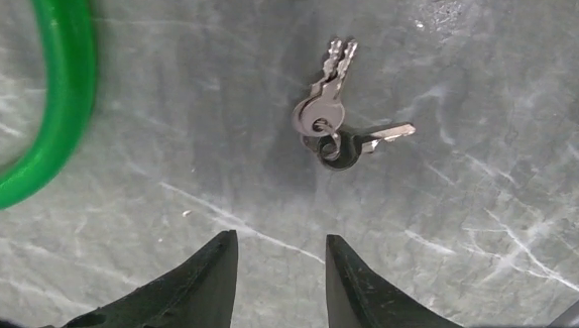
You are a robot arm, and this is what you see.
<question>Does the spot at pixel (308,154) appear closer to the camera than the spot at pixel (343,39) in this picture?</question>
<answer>no</answer>
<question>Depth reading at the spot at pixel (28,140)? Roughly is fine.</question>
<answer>15 centimetres</answer>
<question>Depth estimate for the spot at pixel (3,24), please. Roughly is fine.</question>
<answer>13 centimetres</answer>
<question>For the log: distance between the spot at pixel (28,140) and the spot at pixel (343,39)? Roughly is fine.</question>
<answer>11 centimetres</answer>
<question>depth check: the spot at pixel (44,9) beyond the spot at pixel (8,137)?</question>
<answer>no</answer>
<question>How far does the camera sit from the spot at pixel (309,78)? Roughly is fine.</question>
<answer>13 centimetres</answer>
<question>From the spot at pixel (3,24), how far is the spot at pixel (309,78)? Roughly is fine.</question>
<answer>9 centimetres</answer>
